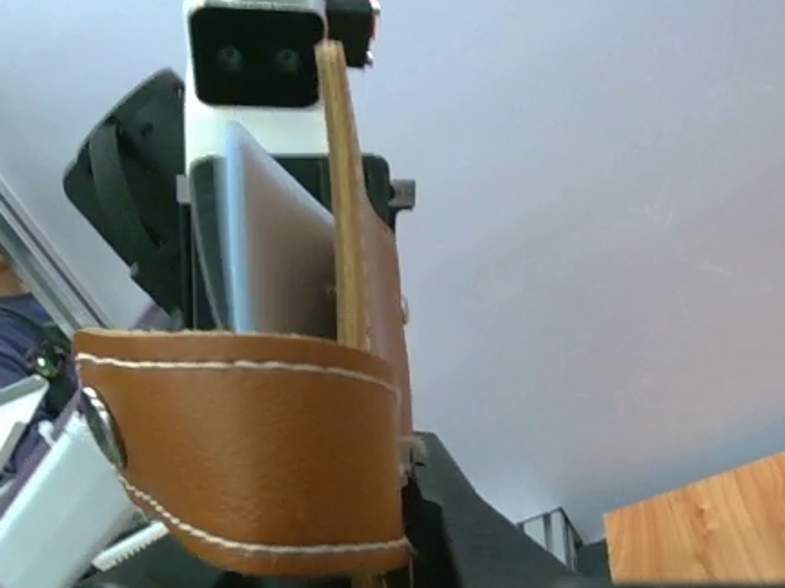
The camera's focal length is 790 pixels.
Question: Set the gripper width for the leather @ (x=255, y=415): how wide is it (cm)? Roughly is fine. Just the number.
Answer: 3

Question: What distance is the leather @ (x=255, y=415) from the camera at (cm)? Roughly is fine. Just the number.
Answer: 8

